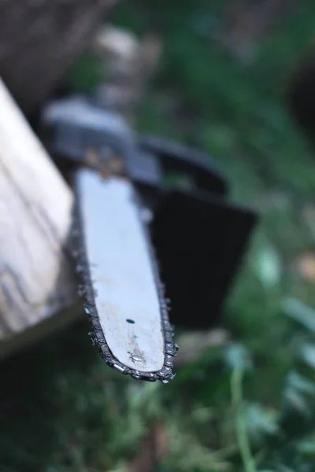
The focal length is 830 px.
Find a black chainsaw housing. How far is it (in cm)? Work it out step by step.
Position in the image: (176, 211)
Edges: (81, 101), (229, 289)
Size in pixels = √((229 − 81)² + (289 − 101)²) = 239 px
True size ≈ 30.5 cm
Distance = focal length × true size / size in pixels = 830 × 30.5 / 239 = 105.9 cm
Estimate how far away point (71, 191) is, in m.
0.958
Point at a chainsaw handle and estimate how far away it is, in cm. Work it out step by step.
Position in the image: (186, 162)
Edges: (139, 136), (227, 186)
Size in pixels = √((227 − 139)² + (186 − 136)²) = 101 px
True size ≈ 14.2 cm
Distance = focal length × true size / size in pixels = 830 × 14.2 / 101 = 116.7 cm
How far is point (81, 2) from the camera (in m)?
1.273
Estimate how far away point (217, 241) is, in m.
1.038
